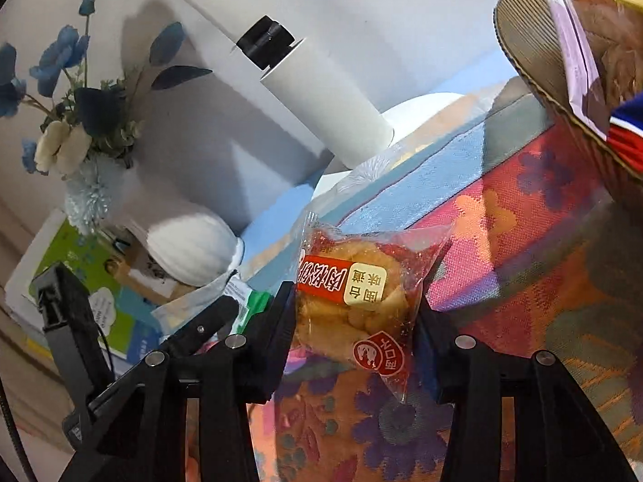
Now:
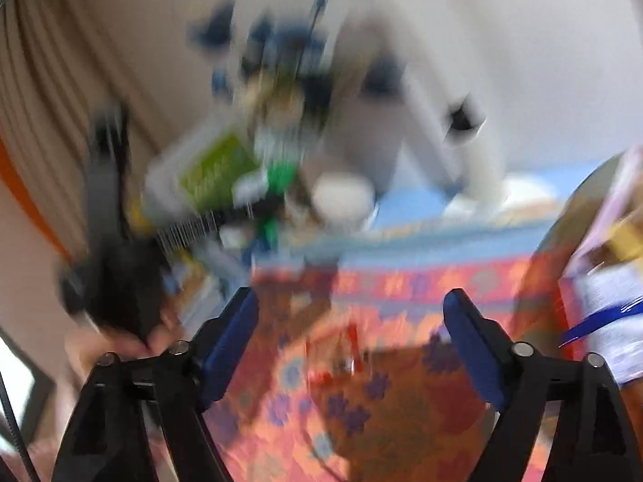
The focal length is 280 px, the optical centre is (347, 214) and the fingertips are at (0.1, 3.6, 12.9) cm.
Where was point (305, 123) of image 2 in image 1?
[103, 163]
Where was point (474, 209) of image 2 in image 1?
[351, 171]
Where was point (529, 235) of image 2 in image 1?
[462, 152]
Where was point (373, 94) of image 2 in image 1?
[166, 79]
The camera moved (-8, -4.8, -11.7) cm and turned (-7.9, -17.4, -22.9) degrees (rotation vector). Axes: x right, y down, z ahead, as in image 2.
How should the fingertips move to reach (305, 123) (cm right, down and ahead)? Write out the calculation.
Match in image 1: (103, 163)
Lens distortion: too large to triangulate
Depth ≈ 32.8 cm
Right of the camera ≈ -5.1 cm
Down from the camera ≈ -11.1 cm
From the fingertips = (right, down, depth) - fingertips = (-5.1, -11.1, 32.8) - (0.1, 3.6, 12.9) = (-5.2, -14.7, 19.9) cm
Would the fingertips close on that exact spot? no
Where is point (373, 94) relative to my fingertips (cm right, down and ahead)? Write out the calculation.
Match in image 1: (166, 79)
Lens distortion: too large to triangulate
Depth ≈ 31.5 cm
Right of the camera ≈ 3.2 cm
Down from the camera ≈ -14.4 cm
From the fingertips = (right, down, depth) - fingertips = (3.2, -14.4, 31.5) - (0.1, 3.6, 12.9) = (3.1, -18.0, 18.6) cm
Would the fingertips close on that exact spot? no
